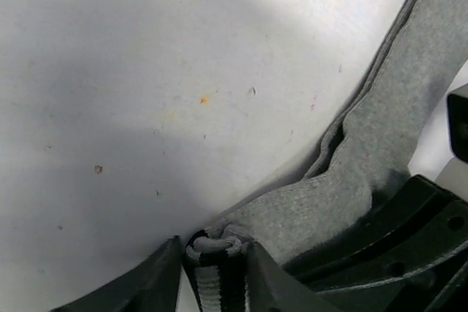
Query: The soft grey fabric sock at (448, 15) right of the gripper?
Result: yes
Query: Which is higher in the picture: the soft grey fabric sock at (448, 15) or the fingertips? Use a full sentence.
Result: In the picture, the soft grey fabric sock at (448, 15) appears higher than the fingertips.
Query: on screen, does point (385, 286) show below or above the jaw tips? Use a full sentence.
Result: Point (385, 286) appears below the jaw tips in the image.
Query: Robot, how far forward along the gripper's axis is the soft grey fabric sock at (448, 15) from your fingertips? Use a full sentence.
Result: The gripper's remaining advance to be level with the soft grey fabric sock at (448, 15) is 10.8 centimetres.
